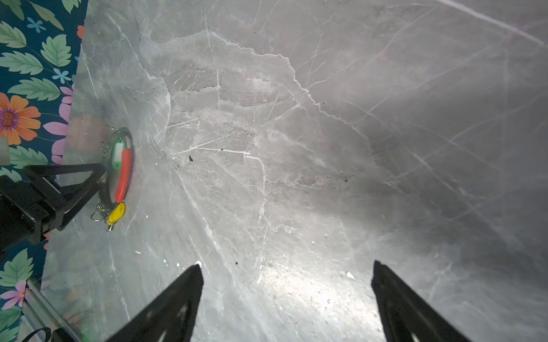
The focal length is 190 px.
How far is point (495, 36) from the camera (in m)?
0.13
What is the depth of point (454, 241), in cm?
13.0
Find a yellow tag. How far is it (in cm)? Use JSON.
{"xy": [118, 211], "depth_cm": 31.5}
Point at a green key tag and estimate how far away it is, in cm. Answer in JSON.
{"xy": [118, 147], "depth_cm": 33.7}
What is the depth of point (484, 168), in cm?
12.8
